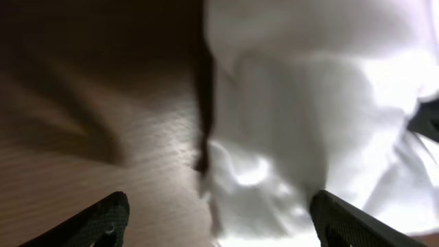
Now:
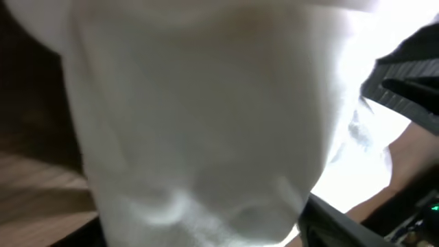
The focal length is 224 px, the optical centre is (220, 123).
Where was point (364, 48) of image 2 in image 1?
[409, 89]
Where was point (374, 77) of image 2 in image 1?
[421, 113]
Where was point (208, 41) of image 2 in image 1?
[289, 79]
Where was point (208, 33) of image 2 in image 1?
[290, 74]
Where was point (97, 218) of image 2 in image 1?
on the gripper
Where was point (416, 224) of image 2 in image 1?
out of view
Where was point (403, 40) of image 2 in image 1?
out of view
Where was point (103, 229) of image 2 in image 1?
on the gripper
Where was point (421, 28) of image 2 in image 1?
out of view
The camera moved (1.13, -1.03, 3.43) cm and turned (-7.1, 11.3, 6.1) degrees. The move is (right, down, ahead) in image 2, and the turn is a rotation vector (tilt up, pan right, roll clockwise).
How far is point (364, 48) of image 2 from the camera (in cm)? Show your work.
In image 1: (409, 89)
Lens distortion: small
Corrected for the turn = (409, 89) rotated by (7.1, -11.3, -6.1) degrees = (342, 50)
Shift in x = 342 - 364 = -22 px
Pixels from centre = 342 - 220 = 122 px
Depth = (focal length * move right - pixels from centre * move ahead) / shift = (224 * 1.13 - 122 * 3.43) / (-22) = (253.12 - 418.46) / (-22) = -165.34 / (-22) = 7.5 cm
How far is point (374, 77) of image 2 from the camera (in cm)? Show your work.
In image 1: (421, 113)
Lens distortion: small
Corrected for the turn = (421, 113) rotated by (7.1, -11.3, -6.1) degrees = (352, 71)
Shift in x = 352 - 374 = -22 px
Pixels from centre = 352 - 220 = 132 px
Depth = (focal length * move right - pixels from centre * move ahead) / shift = (224 * 1.13 - 132 * 3.43) / (-22) = (253.12 - 452.76) / (-22) = -199.64 / (-22) = 9.1 cm
